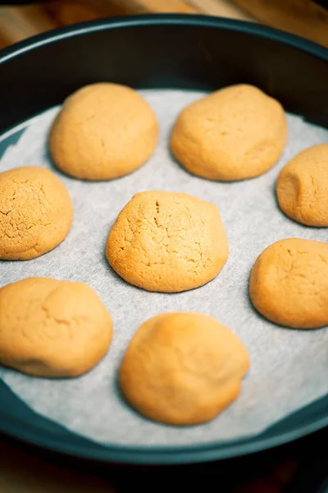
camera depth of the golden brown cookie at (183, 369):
0.411 m
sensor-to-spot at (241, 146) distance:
0.511 m
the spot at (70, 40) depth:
0.531 m
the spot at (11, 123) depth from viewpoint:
0.542 m
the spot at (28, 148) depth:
0.540 m
